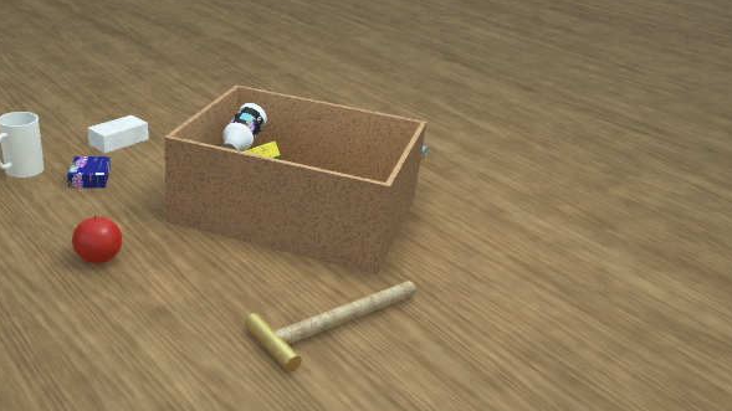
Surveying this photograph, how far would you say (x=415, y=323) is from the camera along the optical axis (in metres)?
1.135

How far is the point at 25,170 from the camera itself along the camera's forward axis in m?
1.395

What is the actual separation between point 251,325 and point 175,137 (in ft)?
1.256

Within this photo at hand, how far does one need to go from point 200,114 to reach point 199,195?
0.543 ft

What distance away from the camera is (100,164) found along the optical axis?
142.0 cm

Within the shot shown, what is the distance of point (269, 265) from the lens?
1229 millimetres

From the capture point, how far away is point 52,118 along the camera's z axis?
1659mm

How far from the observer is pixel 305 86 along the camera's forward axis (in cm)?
202.3

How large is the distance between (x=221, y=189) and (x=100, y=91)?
77.9 centimetres

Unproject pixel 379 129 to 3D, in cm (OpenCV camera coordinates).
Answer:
(2.6, -14.9, 144.1)

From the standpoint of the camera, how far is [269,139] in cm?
151.6

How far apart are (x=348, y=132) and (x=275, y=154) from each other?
0.166 metres

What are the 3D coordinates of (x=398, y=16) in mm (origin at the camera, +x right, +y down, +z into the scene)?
(121, -718, 2799)

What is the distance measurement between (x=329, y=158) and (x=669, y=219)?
0.706 m

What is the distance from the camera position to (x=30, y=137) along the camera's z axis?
1.373m

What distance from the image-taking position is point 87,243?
1131mm

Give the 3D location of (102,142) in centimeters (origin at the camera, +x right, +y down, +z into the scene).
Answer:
(-56.2, -13.6, 152.0)

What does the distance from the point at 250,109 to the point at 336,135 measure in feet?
0.603
